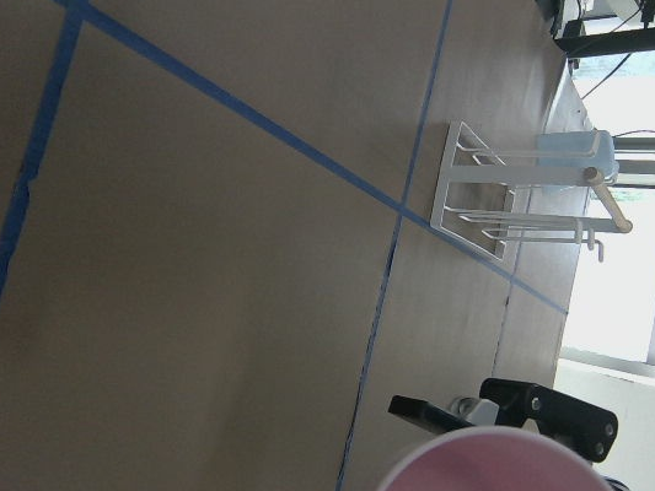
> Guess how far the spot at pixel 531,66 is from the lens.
0.897 meters.
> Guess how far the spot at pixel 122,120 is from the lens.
0.345 meters.
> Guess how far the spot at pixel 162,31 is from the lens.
0.362 meters.
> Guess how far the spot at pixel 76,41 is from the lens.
0.318 meters.
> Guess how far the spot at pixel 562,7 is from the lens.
1.164 meters.
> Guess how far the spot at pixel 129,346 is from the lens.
0.365 meters.
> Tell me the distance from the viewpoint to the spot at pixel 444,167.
It's about 0.688 meters away.
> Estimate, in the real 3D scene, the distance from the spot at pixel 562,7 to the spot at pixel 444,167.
Looks like 0.692 meters.
